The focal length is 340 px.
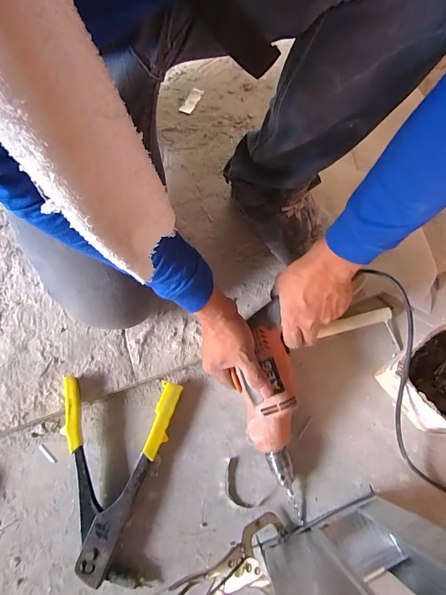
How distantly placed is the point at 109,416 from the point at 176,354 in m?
0.132

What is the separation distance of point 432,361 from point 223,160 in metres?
0.517

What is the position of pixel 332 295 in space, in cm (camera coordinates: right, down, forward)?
(13.8, -0.3, 42.4)

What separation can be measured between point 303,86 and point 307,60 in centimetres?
2.5

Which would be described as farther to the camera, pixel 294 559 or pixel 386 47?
pixel 294 559

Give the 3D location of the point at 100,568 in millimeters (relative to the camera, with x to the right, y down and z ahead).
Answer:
(-147, 325, 433)

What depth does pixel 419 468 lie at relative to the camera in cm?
48.0

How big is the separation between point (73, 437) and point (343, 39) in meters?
0.541

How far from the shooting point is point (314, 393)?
51.4cm

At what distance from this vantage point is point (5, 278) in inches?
23.44

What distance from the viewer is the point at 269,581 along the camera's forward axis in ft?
1.392

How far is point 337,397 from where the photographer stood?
51.2 centimetres

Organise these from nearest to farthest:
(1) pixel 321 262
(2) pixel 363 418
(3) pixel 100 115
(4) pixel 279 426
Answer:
(3) pixel 100 115, (1) pixel 321 262, (4) pixel 279 426, (2) pixel 363 418

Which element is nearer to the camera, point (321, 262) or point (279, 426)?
point (321, 262)

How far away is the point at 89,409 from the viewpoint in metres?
0.523

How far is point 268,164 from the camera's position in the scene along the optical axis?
0.462 m

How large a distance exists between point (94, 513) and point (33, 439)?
14.2 centimetres

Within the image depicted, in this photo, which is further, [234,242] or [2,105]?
[234,242]

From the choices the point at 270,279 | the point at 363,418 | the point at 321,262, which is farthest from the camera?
the point at 270,279

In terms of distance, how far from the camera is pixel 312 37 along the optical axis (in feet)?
0.906

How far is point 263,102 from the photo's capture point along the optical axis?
73.1cm

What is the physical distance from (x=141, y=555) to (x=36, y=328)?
35.5 cm

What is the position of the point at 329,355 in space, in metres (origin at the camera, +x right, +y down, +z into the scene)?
(0.165, 0.089, 0.527)
